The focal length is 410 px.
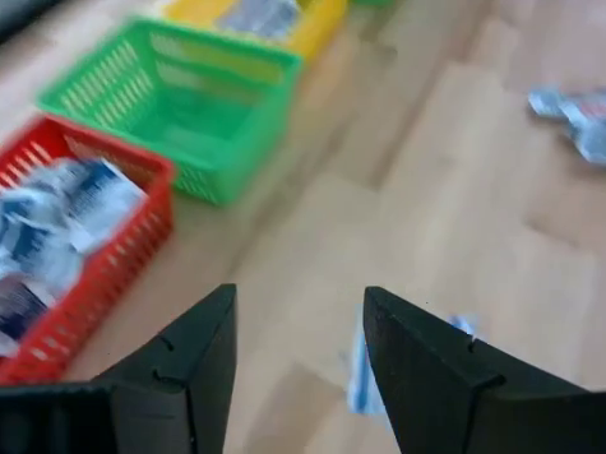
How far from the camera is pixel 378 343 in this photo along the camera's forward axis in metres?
0.095

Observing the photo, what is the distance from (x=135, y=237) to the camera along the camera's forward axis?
8.73 inches

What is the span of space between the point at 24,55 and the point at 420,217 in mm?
406

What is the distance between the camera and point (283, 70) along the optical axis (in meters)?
0.286

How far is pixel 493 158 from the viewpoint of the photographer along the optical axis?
29.8 cm

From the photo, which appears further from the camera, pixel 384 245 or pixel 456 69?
pixel 456 69

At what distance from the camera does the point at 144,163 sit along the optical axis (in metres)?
0.236

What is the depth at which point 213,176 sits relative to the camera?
0.233 metres

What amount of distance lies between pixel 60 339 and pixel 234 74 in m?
0.216

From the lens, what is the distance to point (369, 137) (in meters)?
0.313

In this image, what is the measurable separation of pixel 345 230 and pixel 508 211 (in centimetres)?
10.4

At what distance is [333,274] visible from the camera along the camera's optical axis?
0.251 meters

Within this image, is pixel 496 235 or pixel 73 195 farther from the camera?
pixel 496 235

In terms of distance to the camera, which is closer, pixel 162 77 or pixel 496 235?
pixel 496 235

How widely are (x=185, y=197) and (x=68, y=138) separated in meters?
0.085

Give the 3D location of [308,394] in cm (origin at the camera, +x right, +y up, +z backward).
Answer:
(0.2, -8.7, -21.3)

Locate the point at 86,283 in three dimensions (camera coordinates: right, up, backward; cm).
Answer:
(-10.7, -2.8, -19.4)
